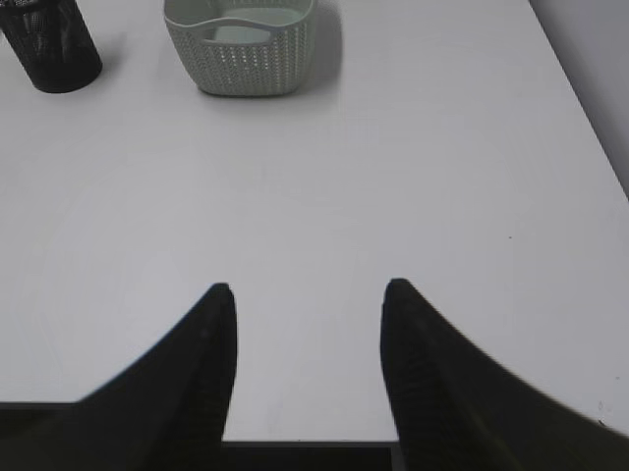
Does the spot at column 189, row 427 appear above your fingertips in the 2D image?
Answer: No.
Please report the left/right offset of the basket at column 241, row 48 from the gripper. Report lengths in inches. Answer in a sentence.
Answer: Laterally, the basket at column 241, row 48 lies away from the gripper tips by 2.3 inches left.
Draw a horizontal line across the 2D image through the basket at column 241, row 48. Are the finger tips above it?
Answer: No.
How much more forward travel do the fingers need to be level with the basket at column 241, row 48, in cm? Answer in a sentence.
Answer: Along the tool axis, the basket at column 241, row 48 sits beyond the tool tip by 38.5 centimeters.
